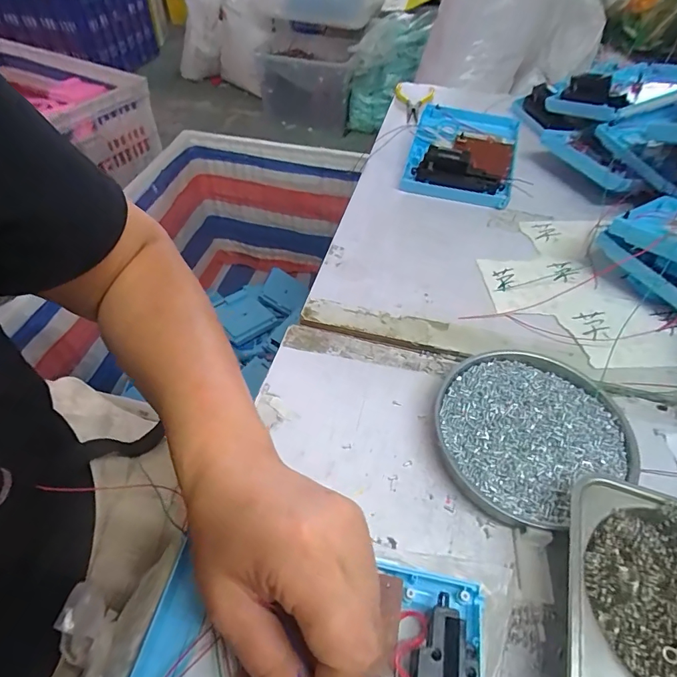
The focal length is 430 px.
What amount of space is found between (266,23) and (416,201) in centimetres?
231.5

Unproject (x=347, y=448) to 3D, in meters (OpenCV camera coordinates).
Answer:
(0.007, 0.083, 0.322)

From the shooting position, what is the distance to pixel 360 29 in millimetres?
1836

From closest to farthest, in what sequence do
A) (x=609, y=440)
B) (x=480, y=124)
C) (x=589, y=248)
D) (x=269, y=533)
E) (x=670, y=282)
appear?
(x=269, y=533) → (x=609, y=440) → (x=670, y=282) → (x=589, y=248) → (x=480, y=124)

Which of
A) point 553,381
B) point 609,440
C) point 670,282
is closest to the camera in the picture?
point 609,440

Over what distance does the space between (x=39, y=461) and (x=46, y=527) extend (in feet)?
0.154

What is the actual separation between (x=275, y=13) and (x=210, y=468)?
2.560m

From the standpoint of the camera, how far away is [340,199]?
1.192m

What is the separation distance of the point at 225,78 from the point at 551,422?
2581mm

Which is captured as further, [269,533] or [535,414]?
[535,414]

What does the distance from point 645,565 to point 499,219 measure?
1.246 ft

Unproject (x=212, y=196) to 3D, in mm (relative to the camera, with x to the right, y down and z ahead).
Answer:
(-375, -423, 1282)

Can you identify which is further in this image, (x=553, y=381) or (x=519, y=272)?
(x=519, y=272)

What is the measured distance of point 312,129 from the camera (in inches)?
80.85

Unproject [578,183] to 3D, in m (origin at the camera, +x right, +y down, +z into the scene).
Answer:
(0.300, -0.194, 0.538)

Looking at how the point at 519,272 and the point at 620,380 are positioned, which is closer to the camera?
the point at 620,380

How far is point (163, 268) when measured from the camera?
32.3cm

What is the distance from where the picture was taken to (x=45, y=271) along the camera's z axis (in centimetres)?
26.3

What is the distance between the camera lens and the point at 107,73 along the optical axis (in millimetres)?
1484

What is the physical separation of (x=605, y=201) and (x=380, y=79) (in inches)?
63.29

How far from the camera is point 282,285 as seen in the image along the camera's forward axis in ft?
4.304

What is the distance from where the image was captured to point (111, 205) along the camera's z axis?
0.947 feet

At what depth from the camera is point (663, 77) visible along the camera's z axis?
0.591m
